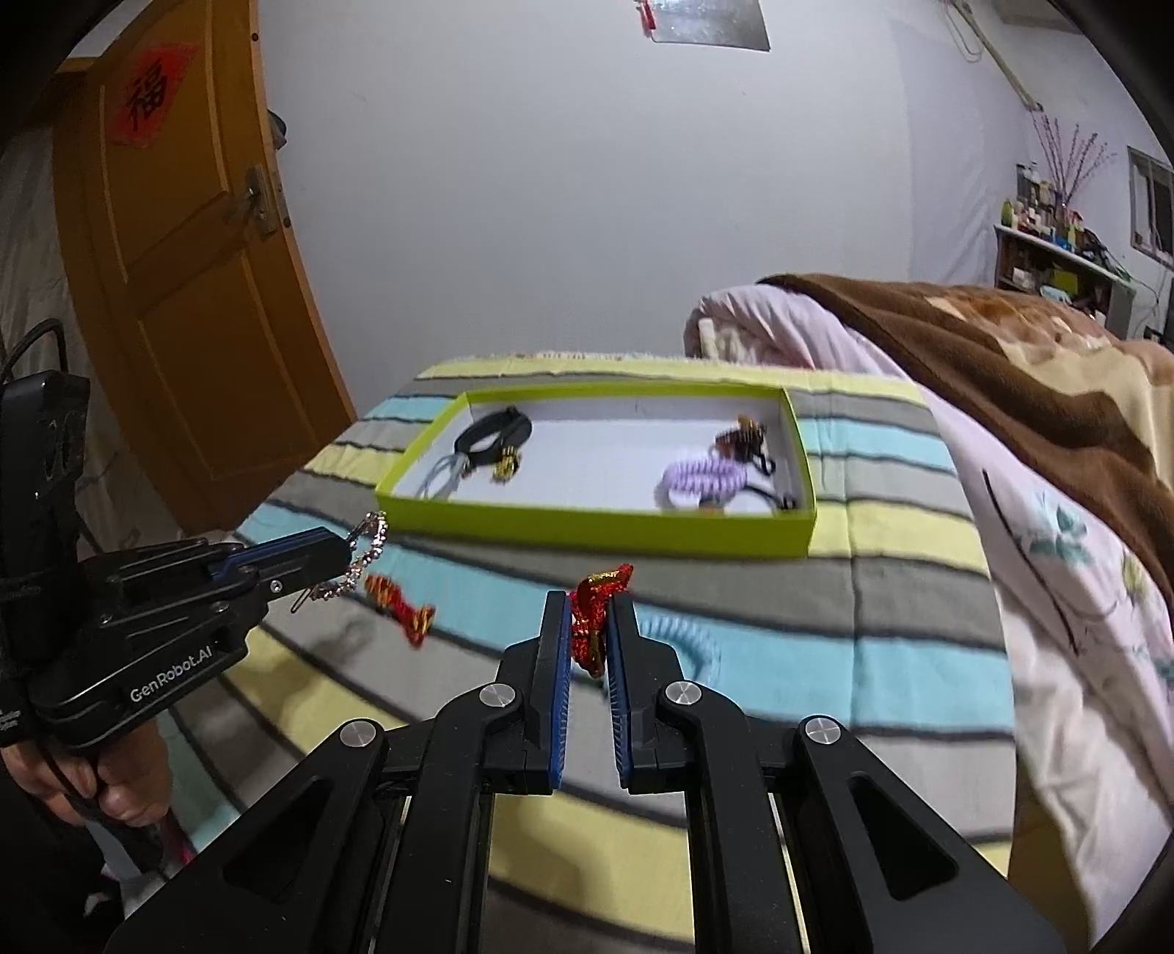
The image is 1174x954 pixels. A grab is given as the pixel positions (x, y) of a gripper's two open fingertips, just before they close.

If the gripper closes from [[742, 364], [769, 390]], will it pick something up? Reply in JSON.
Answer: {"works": false, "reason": "misses"}

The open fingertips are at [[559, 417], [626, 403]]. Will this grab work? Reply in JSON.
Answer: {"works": false, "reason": "finger_hits_object"}

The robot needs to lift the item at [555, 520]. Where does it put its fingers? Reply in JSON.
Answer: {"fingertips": [[768, 440], [807, 442]]}

